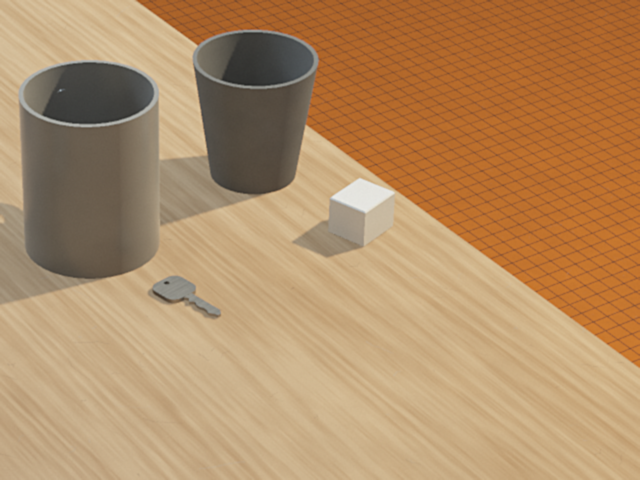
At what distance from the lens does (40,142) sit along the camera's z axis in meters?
1.44

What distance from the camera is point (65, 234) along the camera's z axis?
1.46m

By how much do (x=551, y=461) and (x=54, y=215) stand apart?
0.36 meters

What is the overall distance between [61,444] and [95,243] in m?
0.18

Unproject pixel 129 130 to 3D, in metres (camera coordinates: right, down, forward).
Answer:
(-0.121, -0.070, 1.433)

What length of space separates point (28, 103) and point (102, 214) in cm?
9.0

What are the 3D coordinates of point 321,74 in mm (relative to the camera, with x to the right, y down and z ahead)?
(2, -274, 3739)

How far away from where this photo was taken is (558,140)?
3.58 meters

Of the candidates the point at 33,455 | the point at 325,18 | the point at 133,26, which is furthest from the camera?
the point at 325,18

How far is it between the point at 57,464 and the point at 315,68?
372 millimetres

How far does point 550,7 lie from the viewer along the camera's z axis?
3982mm

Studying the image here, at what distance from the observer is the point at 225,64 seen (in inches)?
62.69

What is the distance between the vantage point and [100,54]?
1.75 metres

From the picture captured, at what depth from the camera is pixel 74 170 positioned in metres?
1.44

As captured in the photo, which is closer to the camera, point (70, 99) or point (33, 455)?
point (33, 455)

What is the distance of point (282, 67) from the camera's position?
1595 mm

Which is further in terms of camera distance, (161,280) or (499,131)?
(499,131)
